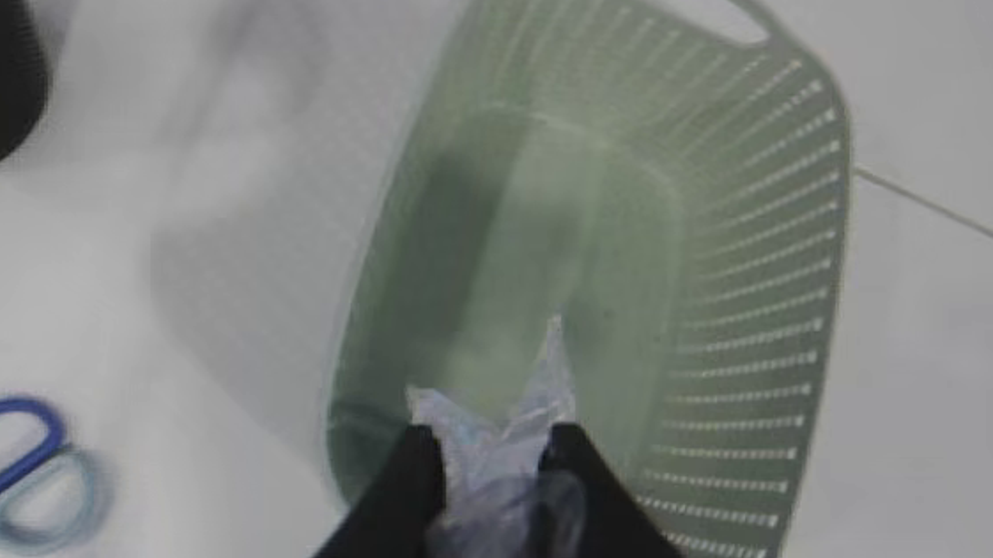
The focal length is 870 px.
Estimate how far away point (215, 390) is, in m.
0.317
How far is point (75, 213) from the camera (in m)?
0.319
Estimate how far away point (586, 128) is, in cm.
38.3
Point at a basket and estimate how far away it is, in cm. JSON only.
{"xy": [629, 170], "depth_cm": 38.6}
